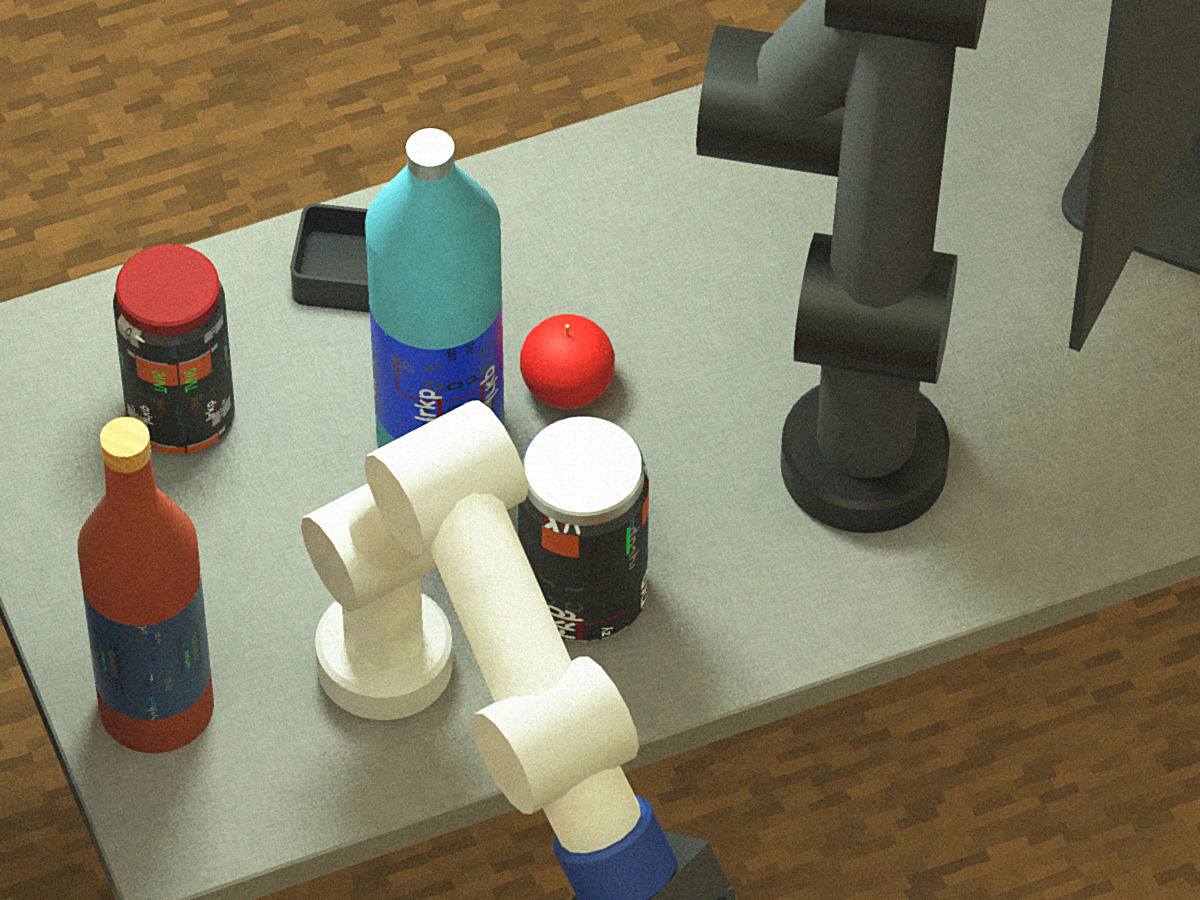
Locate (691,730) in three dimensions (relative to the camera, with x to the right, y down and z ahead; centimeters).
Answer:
(6.0, 18.5, 347.8)

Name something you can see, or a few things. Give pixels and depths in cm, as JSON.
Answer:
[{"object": "bottle", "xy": [433, 292], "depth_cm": 341.2}]

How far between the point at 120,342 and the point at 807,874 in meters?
0.859

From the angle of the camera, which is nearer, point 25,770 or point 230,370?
point 230,370

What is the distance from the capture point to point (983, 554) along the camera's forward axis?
355.6 centimetres

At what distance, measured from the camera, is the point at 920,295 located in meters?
3.407

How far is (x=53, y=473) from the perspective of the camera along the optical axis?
11.786 ft

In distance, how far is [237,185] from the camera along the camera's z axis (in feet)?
14.804

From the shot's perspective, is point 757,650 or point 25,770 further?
point 25,770

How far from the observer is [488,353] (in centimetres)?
349.4

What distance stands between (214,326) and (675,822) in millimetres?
800

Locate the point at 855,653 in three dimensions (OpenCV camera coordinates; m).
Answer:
(0.170, 0.135, 3.509)

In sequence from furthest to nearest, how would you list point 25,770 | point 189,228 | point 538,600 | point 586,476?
1. point 189,228
2. point 25,770
3. point 586,476
4. point 538,600

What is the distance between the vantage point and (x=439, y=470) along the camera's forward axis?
316.4cm

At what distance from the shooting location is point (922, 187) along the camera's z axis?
3348mm

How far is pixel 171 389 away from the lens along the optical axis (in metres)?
3.535

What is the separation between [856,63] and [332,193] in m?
1.271

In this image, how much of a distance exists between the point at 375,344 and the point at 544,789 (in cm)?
47.7
